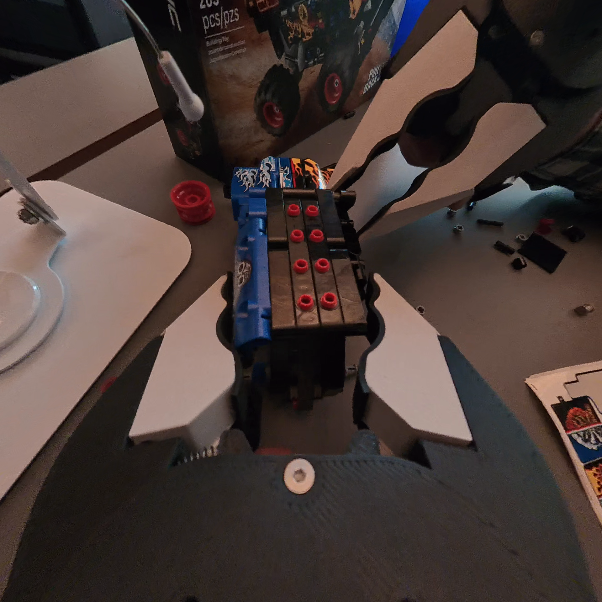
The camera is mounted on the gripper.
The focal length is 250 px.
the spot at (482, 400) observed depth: 68 mm.
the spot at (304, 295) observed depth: 89 mm.
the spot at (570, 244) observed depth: 236 mm.
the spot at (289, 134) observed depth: 255 mm.
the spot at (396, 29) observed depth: 278 mm.
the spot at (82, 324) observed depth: 165 mm.
